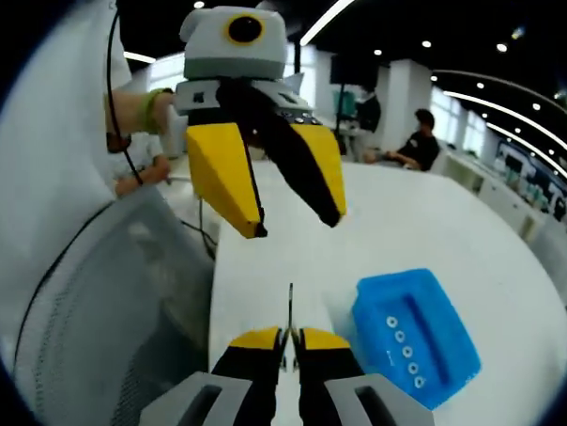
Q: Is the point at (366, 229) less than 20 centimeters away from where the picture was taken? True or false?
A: false
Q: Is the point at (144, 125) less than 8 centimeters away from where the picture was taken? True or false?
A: false
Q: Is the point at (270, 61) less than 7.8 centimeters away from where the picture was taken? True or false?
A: false
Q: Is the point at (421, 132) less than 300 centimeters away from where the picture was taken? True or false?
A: true
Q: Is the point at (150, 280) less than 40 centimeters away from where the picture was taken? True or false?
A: true
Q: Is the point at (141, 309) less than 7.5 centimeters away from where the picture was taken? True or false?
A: false
